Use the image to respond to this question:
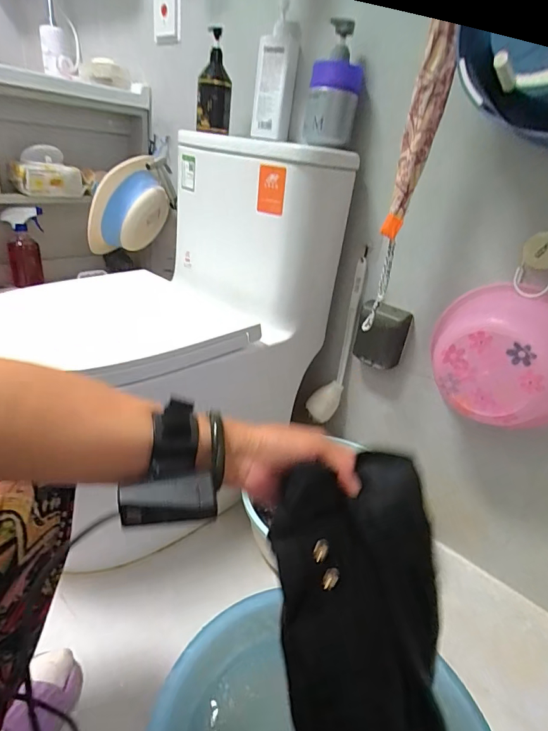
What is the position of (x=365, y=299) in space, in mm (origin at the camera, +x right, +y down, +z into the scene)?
(188, -135, 864)

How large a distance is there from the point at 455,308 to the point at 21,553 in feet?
2.30

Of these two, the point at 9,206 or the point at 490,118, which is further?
the point at 9,206

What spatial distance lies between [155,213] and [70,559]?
856 millimetres

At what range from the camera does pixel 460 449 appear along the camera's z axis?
92.5cm

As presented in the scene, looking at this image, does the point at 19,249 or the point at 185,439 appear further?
the point at 19,249

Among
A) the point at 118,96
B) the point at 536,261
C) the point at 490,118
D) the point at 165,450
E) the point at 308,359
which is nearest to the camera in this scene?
the point at 165,450

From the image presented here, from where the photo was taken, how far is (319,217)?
0.81 meters

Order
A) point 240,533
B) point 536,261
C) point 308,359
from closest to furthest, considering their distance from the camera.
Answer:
point 536,261 < point 240,533 < point 308,359

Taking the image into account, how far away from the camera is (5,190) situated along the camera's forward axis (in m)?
1.05

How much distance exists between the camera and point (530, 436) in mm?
821

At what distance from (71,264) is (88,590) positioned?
0.89 meters

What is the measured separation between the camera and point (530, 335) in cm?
61.3

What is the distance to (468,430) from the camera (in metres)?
0.91

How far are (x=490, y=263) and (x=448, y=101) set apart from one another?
0.28 metres

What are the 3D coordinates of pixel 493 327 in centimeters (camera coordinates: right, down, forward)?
(33.1, -5.8, 63.3)

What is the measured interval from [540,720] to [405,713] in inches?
20.00

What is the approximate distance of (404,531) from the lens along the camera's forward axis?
0.34 meters

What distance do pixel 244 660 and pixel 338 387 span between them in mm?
559

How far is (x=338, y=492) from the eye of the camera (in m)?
0.35

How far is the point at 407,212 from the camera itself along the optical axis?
68.1 centimetres

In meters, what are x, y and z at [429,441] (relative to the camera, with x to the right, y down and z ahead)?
(0.359, 0.175, 0.965)

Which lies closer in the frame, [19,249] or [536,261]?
[536,261]
